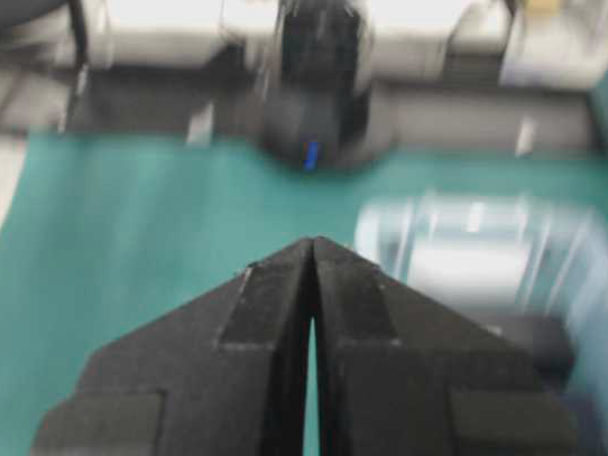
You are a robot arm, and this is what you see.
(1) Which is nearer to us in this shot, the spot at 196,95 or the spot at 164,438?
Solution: the spot at 164,438
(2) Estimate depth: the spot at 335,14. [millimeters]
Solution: 667mm
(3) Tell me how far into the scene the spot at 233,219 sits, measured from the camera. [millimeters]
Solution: 729mm
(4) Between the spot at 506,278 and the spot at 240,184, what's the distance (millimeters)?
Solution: 301mm
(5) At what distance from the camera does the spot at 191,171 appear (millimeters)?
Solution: 777mm
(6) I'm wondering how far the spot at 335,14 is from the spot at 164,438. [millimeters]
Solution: 629mm
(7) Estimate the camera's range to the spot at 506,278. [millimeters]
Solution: 594mm
